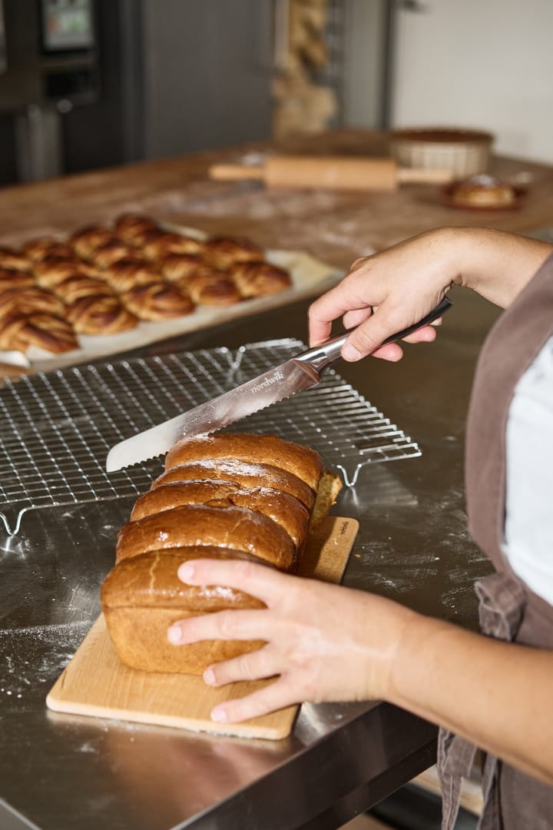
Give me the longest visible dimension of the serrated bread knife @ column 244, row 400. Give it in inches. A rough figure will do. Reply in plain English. Measured along its longest side, the serrated bread knife @ column 244, row 400 is about 13in.
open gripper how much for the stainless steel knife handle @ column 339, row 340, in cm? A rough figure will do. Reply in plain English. The estimated width of the stainless steel knife handle @ column 339, row 340 is 3cm.
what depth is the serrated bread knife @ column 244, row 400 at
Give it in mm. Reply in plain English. The serrated bread knife @ column 244, row 400 is at a depth of 1258mm.
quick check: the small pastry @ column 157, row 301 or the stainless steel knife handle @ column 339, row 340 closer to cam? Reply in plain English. When the small pastry @ column 157, row 301 and the stainless steel knife handle @ column 339, row 340 are compared by distance to the camera, the closer is the stainless steel knife handle.
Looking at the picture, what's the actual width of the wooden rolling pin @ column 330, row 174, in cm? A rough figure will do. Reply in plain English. The real width of the wooden rolling pin @ column 330, row 174 is roughly 5cm.
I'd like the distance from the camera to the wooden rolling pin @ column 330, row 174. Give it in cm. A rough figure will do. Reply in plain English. From the lens, the wooden rolling pin @ column 330, row 174 is about 235cm away.
